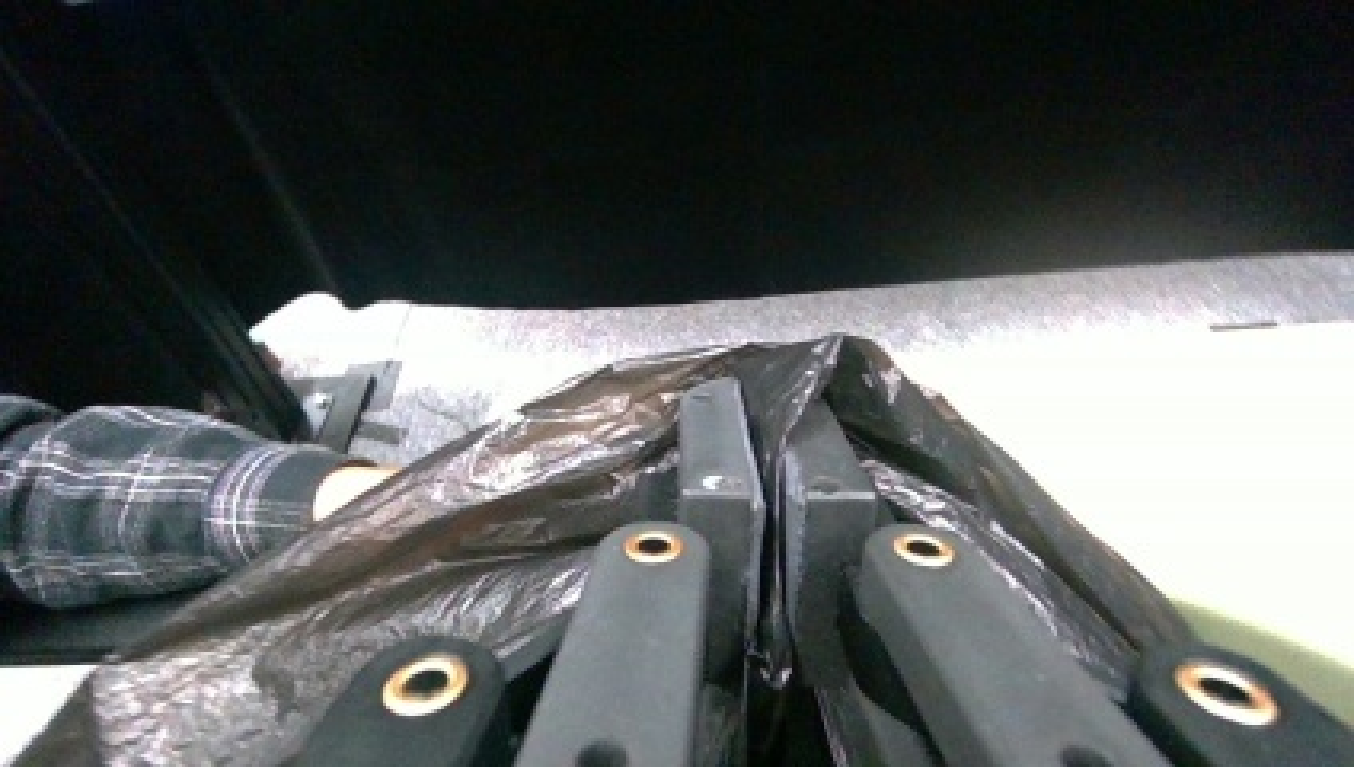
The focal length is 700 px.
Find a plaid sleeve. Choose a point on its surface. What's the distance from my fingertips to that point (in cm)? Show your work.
Where the fingertips would meet: at (731, 424), depth ≈ 11.2 cm
Plaid sleeve: at (151, 496), depth ≈ 34.4 cm
Ahead = object depth - fingertip depth = 34.4 - 11.2 = 23.2 cm
Right of the fingertips ≈ -27.1 cm
Down from the fingertips ≈ 5.0 cm
Distance = sqrt(ahead^2 + right^2 + down^2) = sqrt(23.2^2 + (-27.1)^2 + 5.0^2) = 36.0 cm
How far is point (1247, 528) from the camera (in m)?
0.364
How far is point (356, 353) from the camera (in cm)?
153.1
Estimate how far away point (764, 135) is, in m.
1.066
